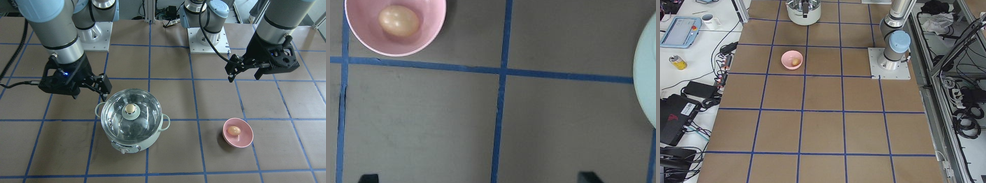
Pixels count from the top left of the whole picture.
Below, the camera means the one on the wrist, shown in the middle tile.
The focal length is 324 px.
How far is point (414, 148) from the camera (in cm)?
50.1
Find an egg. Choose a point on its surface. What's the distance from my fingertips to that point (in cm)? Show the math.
Where the fingertips would meet: pixel (475, 180), depth ~ 16.0 cm
Egg: pixel (398, 21), depth ~ 44.8 cm
Ahead = object depth - fingertip depth = 44.8 - 16.0 = 28.8 cm
Right of the fingertips ~ -8.5 cm
Down from the fingertips ~ -11.6 cm
Straight-line distance = sqrt(ahead**2 + right**2 + down**2) = sqrt(28.8**2 + (-8.5)**2 + (-11.6)**2) = 32.2 cm
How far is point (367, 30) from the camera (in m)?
0.460
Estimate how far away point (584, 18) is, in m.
0.481
